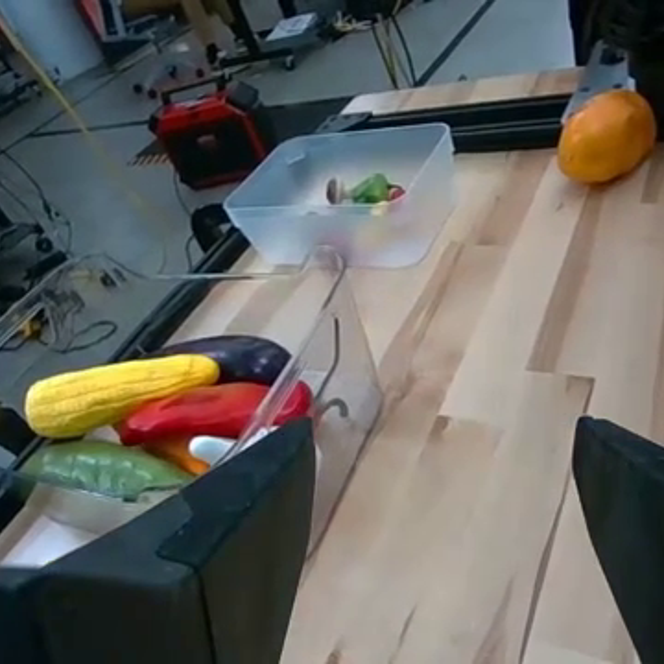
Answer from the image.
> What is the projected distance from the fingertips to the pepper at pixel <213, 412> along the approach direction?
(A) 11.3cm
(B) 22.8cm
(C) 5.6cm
B
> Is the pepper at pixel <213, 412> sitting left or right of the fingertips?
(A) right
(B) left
B
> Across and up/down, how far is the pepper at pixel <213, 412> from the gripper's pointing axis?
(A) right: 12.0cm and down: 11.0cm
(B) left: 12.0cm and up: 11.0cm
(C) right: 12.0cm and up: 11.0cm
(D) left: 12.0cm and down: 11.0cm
D
